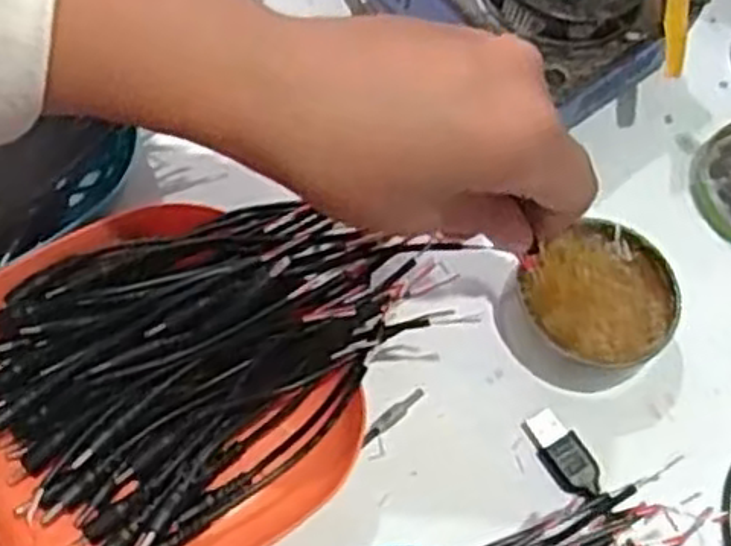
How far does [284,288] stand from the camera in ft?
1.124

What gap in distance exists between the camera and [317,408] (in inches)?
13.50

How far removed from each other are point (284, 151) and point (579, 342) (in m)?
0.152

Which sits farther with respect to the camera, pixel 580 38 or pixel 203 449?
pixel 580 38

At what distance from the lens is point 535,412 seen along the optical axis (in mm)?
379

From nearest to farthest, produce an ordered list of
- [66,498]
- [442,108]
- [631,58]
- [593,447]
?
[442,108] < [66,498] < [593,447] < [631,58]

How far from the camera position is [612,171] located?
43.7 centimetres

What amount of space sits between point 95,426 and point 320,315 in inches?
3.58

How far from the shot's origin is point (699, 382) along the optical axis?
39.3 centimetres

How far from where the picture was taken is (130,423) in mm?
335

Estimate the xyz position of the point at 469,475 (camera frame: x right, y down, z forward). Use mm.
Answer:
(40, 78, 365)

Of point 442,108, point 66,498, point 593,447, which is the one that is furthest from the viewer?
point 593,447

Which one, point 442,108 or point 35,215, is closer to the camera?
point 442,108

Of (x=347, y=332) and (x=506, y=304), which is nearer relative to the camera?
(x=347, y=332)

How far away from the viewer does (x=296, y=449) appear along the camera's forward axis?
345mm

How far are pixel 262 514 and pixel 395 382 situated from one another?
7.5 centimetres

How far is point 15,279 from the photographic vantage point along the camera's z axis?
34.7cm

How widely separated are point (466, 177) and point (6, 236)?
19.1 cm

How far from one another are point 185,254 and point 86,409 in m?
0.068

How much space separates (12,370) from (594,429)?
22.4cm

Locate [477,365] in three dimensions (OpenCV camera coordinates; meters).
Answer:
(0.045, 0.038, 0.385)

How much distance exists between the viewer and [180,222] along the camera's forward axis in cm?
36.2

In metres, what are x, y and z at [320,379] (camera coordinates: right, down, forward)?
(-0.016, 0.039, 0.341)
